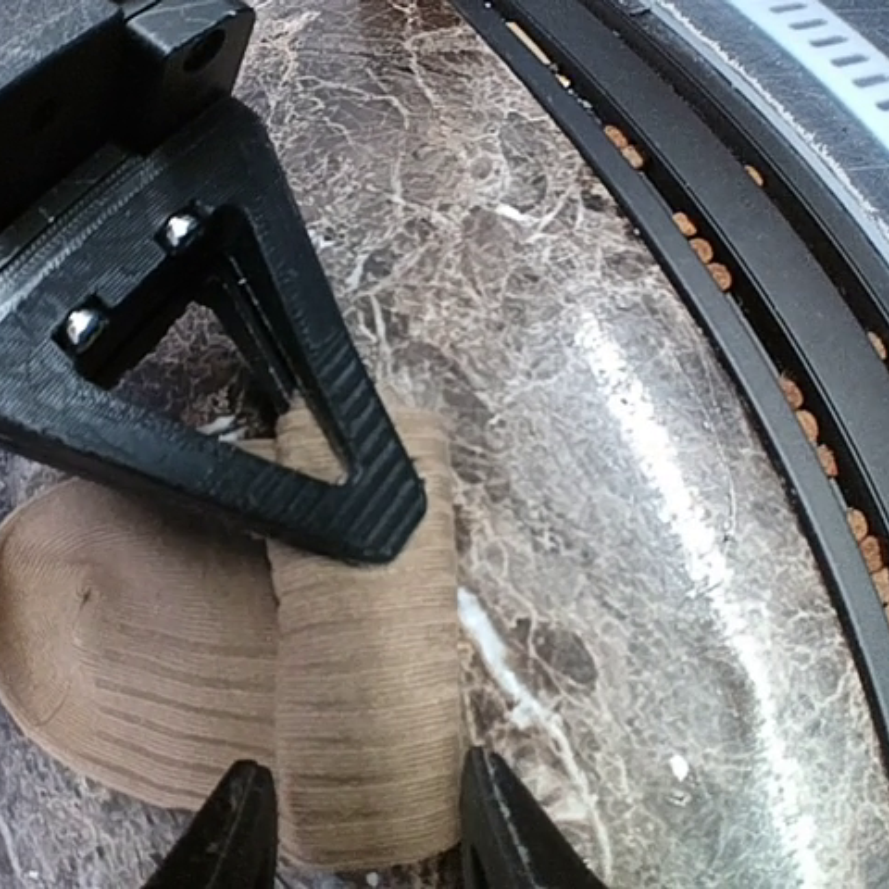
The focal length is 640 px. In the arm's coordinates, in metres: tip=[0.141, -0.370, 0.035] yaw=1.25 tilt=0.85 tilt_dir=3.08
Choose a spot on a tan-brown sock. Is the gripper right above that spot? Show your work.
Tan-brown sock: at (371, 736)
Going straight down, the gripper lands at: (381, 772)
Error right in the image ≈ -0.001 m
Error up in the image ≈ 0.006 m
Image right, in the arm's axes = (cos(yaw), sin(yaw)) = (cos(1.25), sin(1.25)) = (0.315, 0.949)
Image up, in the arm's axes = (-sin(yaw), cos(yaw)) = (-0.949, 0.315)
Move = error right × image right + error up × image up = -0.001 × (0.315, 0.949) + 0.006 × (-0.949, 0.315) = (-0.006, 0.001) m
New position = tip + move = (0.141, -0.370) + (-0.006, 0.001) = (0.135, -0.369) m
Distance to move = √((-0.006)² + 0.001²) = 0.006 m
Lined up (within 0.02 m)? 0.006 < 0.02, so yes
